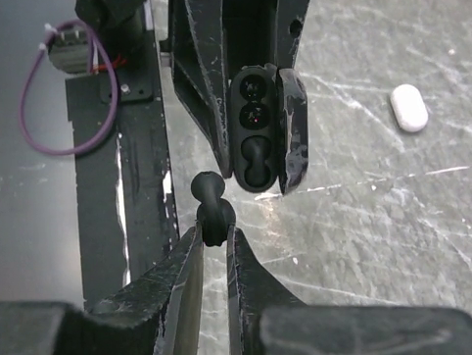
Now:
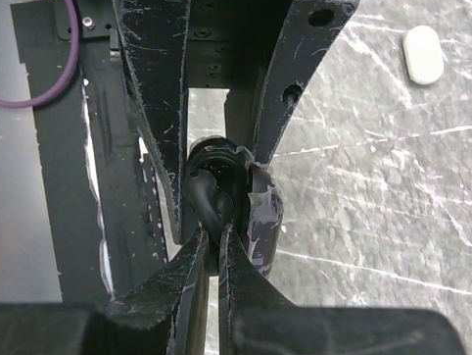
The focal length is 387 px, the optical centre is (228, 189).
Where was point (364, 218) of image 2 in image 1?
[372, 250]
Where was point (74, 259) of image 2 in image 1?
[100, 287]
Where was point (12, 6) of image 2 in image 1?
[66, 80]
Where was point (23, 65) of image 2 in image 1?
[71, 122]
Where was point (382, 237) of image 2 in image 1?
[392, 269]
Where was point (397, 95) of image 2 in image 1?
[390, 142]
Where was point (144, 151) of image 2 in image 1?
[167, 191]
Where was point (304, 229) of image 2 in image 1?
[314, 261]
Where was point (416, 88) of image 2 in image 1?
[407, 136]
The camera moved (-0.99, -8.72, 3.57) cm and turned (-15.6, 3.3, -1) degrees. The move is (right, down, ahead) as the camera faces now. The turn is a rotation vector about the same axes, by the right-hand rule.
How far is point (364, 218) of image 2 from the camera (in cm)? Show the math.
Match in image 1: (372, 250)
Lens distortion: small
With the camera's turn undone = (372, 250) rotated by (15.6, -3.3, 1) degrees = (346, 146)
Disparity in y = 146 - 218 = -72 px
Pixels from centre = 146 - 189 = -43 px
Depth = (focal length * move down - pixels from centre * move ahead) / disparity = (387 * (-8.72) - (-43) * 3.57) / (-72) = (-3374.64 - (-153.51)) / (-72) = -3221.13 / (-72) = 44.7 cm
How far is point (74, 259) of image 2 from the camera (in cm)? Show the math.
Match in image 1: (100, 287)
Lens distortion: small
With the camera's turn undone = (100, 287) rotated by (15.6, -3.3, 1) degrees = (78, 178)
Disparity in y = 178 - 259 = -81 px
Pixels from centre = 178 - 189 = -11 px
Depth = (focal length * move down - pixels from centre * move ahead) / disparity = (387 * (-8.72) - (-11) * 3.57) / (-81) = (-3374.64 - (-39.27)) / (-81) = -3335.37 / (-81) = 41.2 cm
